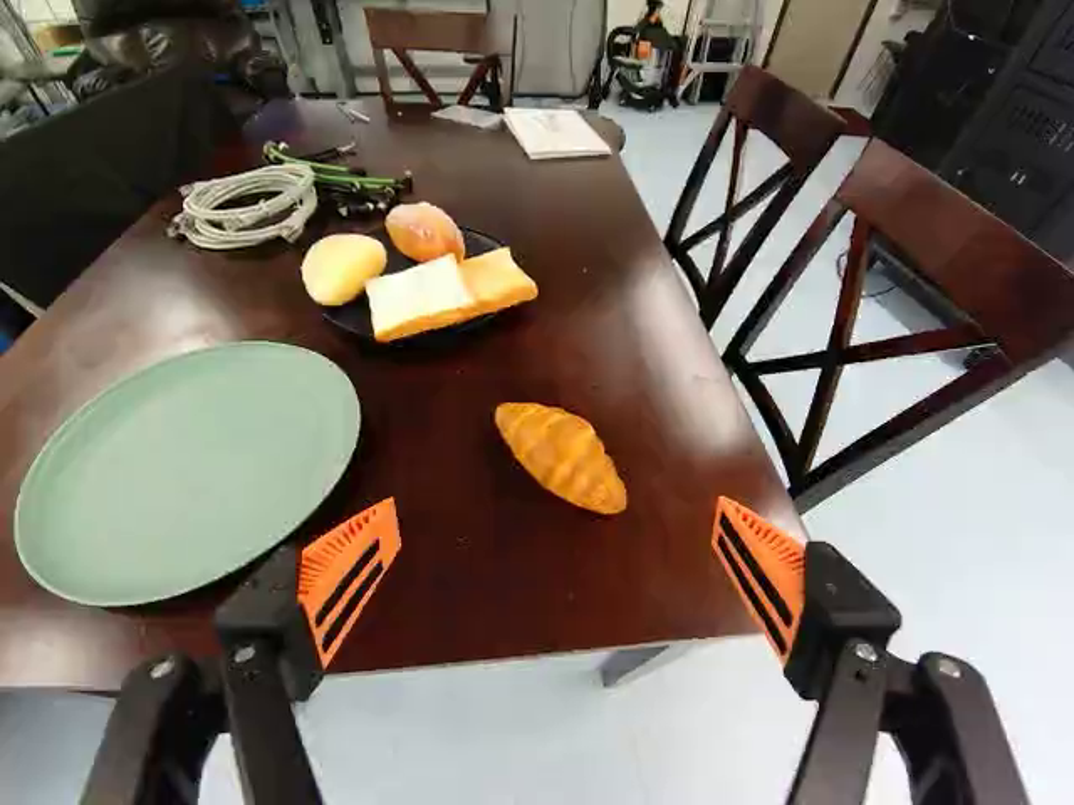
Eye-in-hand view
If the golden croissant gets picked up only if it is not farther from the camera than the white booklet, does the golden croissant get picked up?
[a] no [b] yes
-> b
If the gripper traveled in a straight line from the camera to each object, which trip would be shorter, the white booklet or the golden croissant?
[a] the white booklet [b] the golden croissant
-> b
